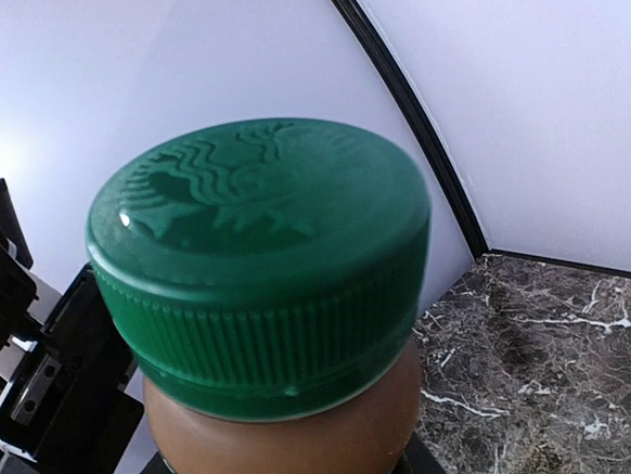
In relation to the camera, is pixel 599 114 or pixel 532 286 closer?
pixel 599 114

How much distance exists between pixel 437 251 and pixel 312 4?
1.776ft

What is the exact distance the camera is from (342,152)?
0.068 meters

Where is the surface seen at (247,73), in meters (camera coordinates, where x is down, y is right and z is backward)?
(-0.273, -0.110, -0.571)

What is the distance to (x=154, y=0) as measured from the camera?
0.497 m

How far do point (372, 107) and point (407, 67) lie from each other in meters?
0.103

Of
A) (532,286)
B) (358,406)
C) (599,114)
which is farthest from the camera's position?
(532,286)

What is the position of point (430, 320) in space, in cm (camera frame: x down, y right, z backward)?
(15.0, 21.0, -64.0)

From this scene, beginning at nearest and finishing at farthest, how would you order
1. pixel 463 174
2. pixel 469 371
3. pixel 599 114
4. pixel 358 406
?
pixel 358 406 < pixel 599 114 < pixel 469 371 < pixel 463 174

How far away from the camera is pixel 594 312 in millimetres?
419

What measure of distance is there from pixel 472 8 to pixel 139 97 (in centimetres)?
51.9

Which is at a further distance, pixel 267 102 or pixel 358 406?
pixel 267 102

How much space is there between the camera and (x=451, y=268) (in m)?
0.751

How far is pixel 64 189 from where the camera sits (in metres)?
0.477

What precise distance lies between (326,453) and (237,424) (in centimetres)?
1.8

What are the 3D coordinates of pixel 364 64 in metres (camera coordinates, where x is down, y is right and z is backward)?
(-0.326, 0.097, -0.651)

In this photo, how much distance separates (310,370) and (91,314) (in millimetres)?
133

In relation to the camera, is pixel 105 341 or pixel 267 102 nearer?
pixel 105 341

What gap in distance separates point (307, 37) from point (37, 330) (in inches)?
24.89

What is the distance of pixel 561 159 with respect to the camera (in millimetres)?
468

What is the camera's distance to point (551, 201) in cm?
52.8

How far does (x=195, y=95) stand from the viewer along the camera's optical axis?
1.781ft

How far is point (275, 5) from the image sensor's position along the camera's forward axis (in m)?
0.578
